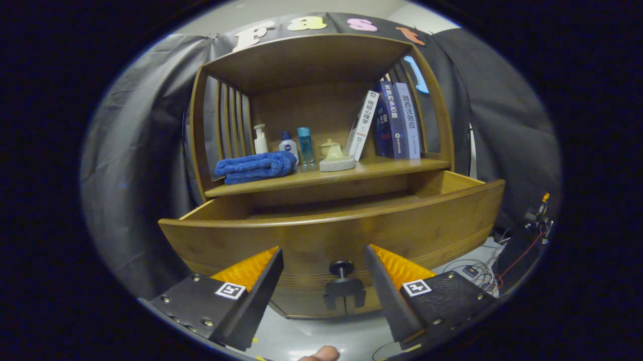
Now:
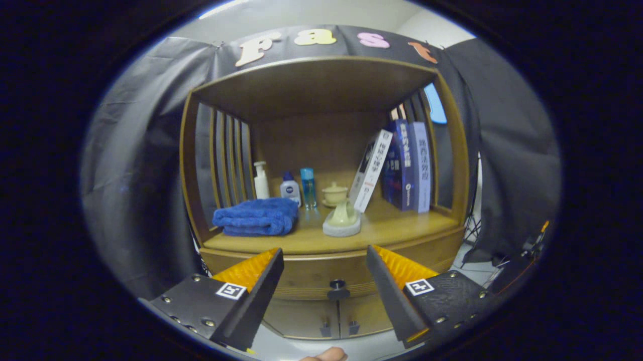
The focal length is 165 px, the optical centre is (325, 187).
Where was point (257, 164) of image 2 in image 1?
[257, 127]
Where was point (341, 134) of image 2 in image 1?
[334, 100]
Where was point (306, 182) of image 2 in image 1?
[303, 138]
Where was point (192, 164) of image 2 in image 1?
[201, 120]
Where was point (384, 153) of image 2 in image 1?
[373, 108]
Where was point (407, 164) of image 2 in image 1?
[394, 116]
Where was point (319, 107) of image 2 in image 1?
[313, 77]
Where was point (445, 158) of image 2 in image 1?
[436, 124]
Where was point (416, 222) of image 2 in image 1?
[409, 163]
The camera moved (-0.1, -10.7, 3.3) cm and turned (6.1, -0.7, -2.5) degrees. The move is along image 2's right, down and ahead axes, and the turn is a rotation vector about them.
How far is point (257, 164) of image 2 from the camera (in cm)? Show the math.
Same point in image 1: (257, 127)
Lens distortion: too large to triangulate
Depth ≈ 49.9 cm
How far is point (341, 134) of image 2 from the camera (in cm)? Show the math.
Same point in image 1: (334, 100)
Lens distortion: too large to triangulate
Depth ≈ 56.8 cm
